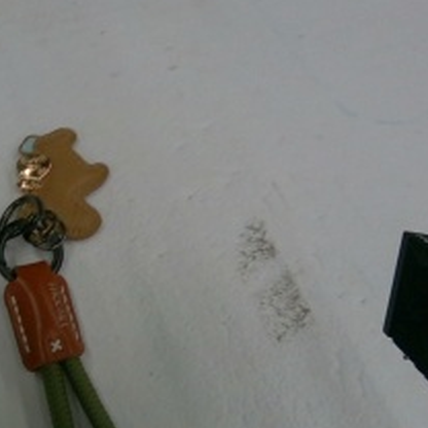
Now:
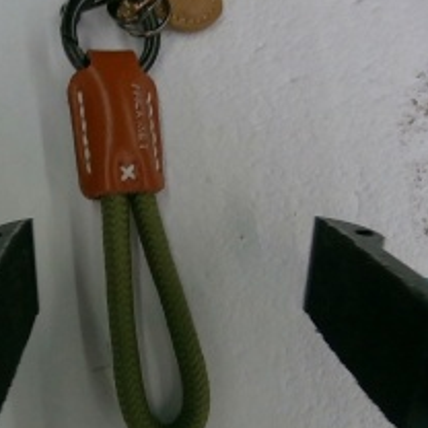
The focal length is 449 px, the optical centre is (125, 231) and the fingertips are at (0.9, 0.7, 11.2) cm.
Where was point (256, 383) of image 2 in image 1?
out of view
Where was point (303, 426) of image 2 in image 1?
out of view
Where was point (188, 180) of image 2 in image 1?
[102, 341]
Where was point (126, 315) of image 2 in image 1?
out of view
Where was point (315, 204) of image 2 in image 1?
[197, 337]
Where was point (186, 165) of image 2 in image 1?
[98, 331]
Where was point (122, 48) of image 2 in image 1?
[38, 260]
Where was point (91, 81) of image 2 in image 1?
[19, 287]
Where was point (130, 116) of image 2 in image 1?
[51, 305]
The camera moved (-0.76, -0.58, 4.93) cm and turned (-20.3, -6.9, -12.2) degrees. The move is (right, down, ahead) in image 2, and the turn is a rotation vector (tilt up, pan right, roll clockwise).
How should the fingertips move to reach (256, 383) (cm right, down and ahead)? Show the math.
In image 1: out of view, so can't triangulate
Depth by eye ~ 12.2 cm
Right of the camera = (x - centre x) * depth / focal length = (256 - 125) * 12.2 / 449 = 3.6 cm
Down from the camera = (y - centre y) * depth / focal length = (383 - 231) * 12.2 / 449 = 4.1 cm
From the fingertips = (right, down, depth) - fingertips = (3.6, 4.1, 12.2) - (0.9, 0.7, 11.2) = (2.7, 3.4, 1.0) cm
Between the fingers? no
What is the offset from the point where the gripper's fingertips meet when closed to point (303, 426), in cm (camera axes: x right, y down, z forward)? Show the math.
In image 1: out of view, so can't triangulate
Depth by eye ~ 12.2 cm
Right of the camera = (x - centre x) * depth / focal length = (303 - 125) * 12.2 / 449 = 4.8 cm
Down from the camera = (y - centre y) * depth / focal length = (426 - 231) * 12.2 / 449 = 5.3 cm
From the fingertips = (right, down, depth) - fingertips = (4.8, 5.3, 12.2) - (0.9, 0.7, 11.2) = (3.9, 4.6, 1.0) cm
Between the fingers? no
